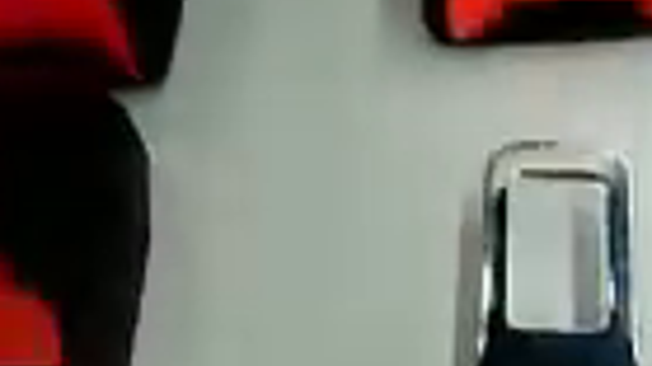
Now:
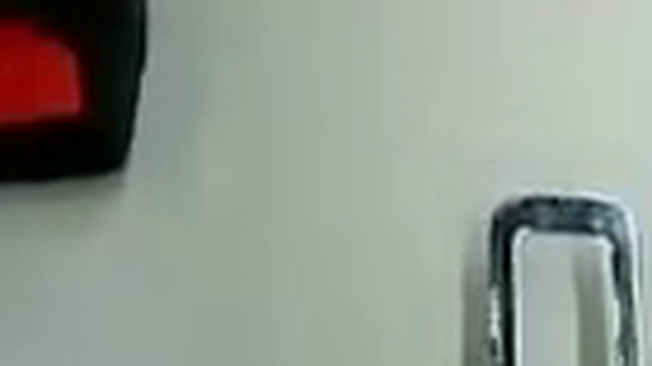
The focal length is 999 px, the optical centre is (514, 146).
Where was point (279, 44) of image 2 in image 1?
[300, 248]
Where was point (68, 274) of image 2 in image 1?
out of view
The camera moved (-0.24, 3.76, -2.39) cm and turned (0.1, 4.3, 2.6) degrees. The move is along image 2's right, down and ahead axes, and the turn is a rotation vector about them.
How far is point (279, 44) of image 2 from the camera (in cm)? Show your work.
Same point in image 1: (300, 248)
Lens distortion: small
Without the rotation = (300, 248) rotated by (-0.1, -4.3, -2.6) degrees = (225, 263)
Parallax in y = 263 - 44 = 219 px
Pixels from centre = 263 - 146 = 117 px
Depth = (focal length * move down - pixels from centre * move ahead) / parallax = (999 * 3.76 - 117 * (-2.39)) / 219 = (3756.24 - (-279.63)) / 219 = 4035.87 / 219 = 18.4 cm
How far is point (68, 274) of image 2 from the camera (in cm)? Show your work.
Same point in image 1: out of view, so can't triangulate
Estimated depth: about 15.4 cm
